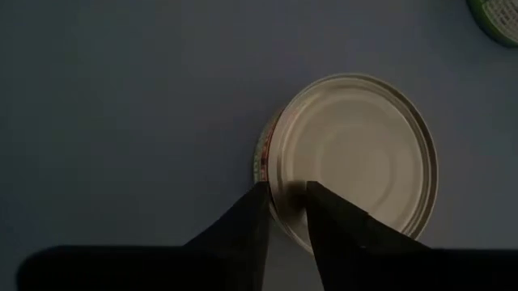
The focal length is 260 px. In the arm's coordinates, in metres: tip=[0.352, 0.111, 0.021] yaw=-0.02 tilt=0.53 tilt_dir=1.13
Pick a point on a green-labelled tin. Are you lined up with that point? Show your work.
Green-labelled tin: pixel (504, 23)
Spot straight below the gripper: (286, 191)
Error right in the image ≈ 0.164 m
Error up in the image ≈ 0.112 m
Image right, in the arm's axes = (cos(yaw), sin(yaw)) = (cos(-0.02), sin(-0.02)) = (1.000, -0.020)
Image up, in the arm's axes = (-sin(yaw), cos(yaw)) = (0.020, 1.000)
Move = error right · image right + error up · image up = 0.164 · (1.000, -0.020) + 0.112 · (0.020, 1.000) = (0.166, 0.109) m
Goal = tip + move = (0.352, 0.111) + (0.166, 0.109) = (0.518, 0.220) m
Length of the move = √(0.166² + 0.109²) = 0.199 m
Lined up (within 0.02 m)? 0.199 ≥ 0.02, so no
